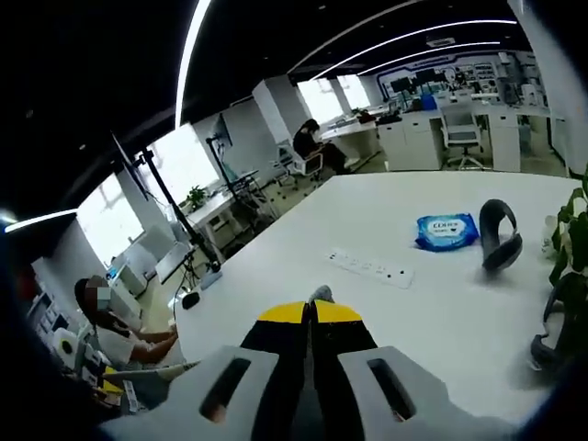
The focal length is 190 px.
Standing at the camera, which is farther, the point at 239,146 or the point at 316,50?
the point at 239,146

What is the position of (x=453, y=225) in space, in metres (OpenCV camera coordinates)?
(0.399, 0.029, 0.407)

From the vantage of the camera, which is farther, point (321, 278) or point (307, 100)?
point (307, 100)

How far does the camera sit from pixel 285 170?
12.638 ft

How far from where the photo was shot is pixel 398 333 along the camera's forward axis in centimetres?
28.9

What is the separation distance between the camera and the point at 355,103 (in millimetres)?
5503

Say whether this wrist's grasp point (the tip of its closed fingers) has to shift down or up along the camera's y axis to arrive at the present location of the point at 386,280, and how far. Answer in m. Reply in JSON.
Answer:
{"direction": "down", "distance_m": 0.101}

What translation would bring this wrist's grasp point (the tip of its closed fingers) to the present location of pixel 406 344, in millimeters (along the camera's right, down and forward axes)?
(176, 183, 131)

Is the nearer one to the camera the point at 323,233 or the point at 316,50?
the point at 323,233

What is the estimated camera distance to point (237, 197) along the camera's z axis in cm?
204.9

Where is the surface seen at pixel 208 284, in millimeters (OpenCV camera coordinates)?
(-410, 299, 721)

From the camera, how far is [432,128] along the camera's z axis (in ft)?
6.245

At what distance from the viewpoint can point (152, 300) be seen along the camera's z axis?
2388 mm

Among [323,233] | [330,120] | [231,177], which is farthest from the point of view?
[330,120]

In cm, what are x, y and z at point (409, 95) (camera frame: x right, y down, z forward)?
(300.7, -341.7, 417.0)

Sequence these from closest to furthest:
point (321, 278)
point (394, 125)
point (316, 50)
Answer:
point (321, 278) < point (394, 125) < point (316, 50)

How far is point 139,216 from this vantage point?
3329 millimetres

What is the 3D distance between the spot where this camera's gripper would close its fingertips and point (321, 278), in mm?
414

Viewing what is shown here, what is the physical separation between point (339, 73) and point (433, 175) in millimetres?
6367

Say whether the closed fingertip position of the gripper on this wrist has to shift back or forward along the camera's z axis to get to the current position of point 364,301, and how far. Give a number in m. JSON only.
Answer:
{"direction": "forward", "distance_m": 0.266}

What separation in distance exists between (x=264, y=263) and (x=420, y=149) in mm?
2482

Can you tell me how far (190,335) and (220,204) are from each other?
1.917 m

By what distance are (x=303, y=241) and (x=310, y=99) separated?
17.658 feet

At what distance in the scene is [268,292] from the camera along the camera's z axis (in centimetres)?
55.4

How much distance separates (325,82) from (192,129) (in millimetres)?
4221

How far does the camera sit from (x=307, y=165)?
290.2cm

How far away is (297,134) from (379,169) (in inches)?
58.68
